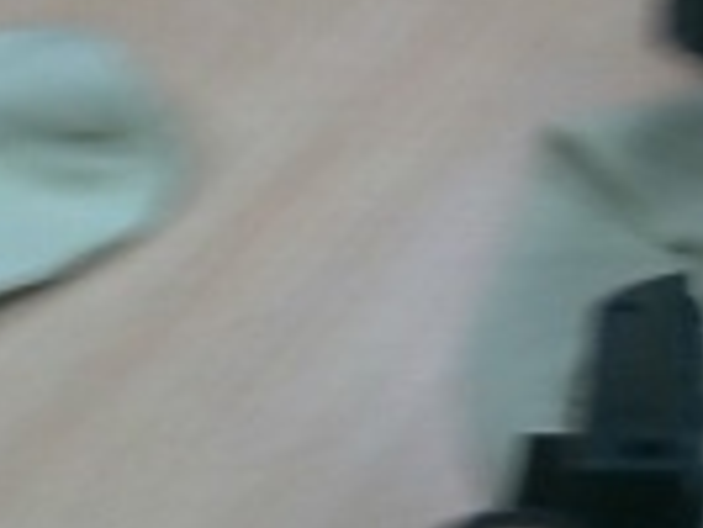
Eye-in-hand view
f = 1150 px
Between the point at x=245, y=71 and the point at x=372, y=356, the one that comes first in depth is the point at x=372, y=356.
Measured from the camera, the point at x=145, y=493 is 179 mm away.
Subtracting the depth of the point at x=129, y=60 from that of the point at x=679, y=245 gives -65 mm.
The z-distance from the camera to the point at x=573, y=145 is 203 mm.
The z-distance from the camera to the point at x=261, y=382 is 188 mm.
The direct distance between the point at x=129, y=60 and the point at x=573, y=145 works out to 95 mm.
